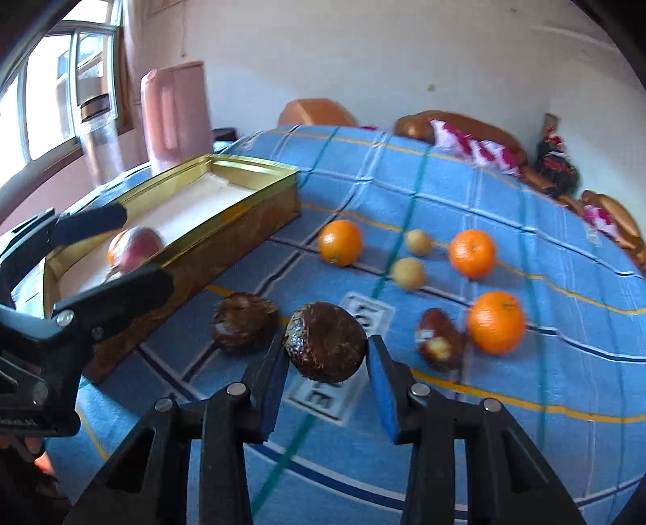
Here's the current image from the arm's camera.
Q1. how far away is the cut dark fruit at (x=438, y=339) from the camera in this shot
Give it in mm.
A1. 127

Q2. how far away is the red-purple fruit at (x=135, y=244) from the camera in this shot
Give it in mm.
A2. 151

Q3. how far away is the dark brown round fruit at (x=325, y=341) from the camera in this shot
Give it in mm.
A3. 104

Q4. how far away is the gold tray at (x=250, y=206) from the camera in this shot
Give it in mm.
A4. 199

